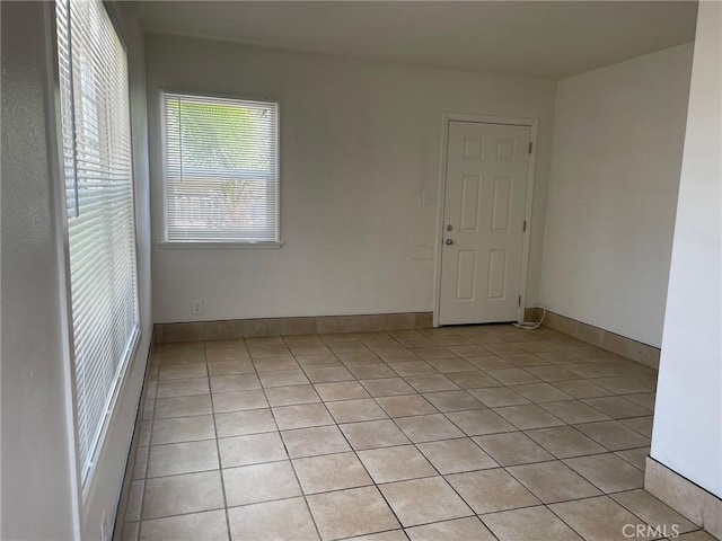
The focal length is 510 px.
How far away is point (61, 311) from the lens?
1083mm

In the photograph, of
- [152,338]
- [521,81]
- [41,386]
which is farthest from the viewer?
[521,81]

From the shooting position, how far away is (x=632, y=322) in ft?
14.1

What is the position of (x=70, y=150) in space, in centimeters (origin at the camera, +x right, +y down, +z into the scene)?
(-77, -32, 135)

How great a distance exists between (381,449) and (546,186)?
3.64 meters

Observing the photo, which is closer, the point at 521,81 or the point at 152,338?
the point at 152,338

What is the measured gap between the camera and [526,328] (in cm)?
518

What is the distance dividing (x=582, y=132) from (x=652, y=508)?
11.7ft

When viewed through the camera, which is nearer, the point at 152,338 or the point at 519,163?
the point at 152,338

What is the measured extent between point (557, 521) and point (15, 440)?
2.02 m

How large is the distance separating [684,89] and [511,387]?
8.40ft

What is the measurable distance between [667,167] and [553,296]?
67.4 inches

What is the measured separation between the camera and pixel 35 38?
922mm

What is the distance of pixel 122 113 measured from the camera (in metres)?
2.62

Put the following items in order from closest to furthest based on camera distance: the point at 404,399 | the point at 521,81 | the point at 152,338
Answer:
the point at 404,399 → the point at 152,338 → the point at 521,81

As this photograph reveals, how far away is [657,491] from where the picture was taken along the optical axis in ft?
7.44

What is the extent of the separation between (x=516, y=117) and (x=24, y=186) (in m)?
4.85

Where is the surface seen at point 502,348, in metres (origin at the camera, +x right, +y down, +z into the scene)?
(1.25, 0.69, 4.48)

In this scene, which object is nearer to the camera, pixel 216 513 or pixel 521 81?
pixel 216 513

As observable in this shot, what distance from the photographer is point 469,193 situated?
5004mm

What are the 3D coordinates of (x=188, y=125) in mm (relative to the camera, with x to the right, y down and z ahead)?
(-1403, -1182, 4148)

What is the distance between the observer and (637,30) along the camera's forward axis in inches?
138

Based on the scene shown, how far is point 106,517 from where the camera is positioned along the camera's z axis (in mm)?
1607
